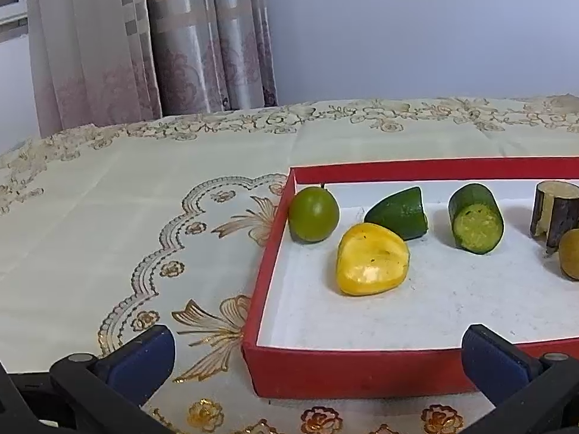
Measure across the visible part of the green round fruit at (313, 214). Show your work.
Real size ≈ 3.7 cm
Edges: (313, 186), (313, 242)
Apparent size = 242 − 186 = 56 px
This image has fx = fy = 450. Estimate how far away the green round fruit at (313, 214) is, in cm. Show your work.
Depth = focal length × real size / apparent size = 450 × 3.7 / 56 = 29.7 cm
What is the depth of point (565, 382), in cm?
8.1
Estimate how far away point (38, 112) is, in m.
0.812
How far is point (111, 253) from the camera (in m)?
0.308
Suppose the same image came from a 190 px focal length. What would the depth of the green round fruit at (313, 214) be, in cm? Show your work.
Depth = focal length × real size / apparent size = 190 × 3.7 / 56 = 12.6 cm
